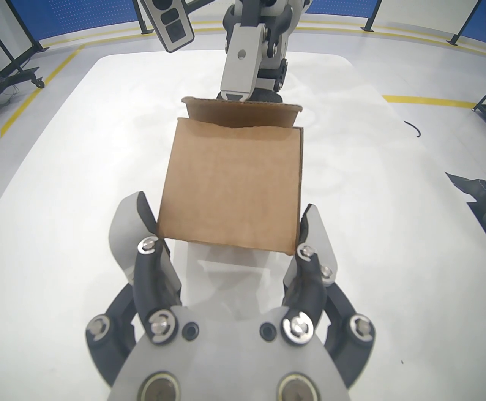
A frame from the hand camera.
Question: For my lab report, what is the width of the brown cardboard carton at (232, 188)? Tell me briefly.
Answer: Somewhere near 8.2 cm.

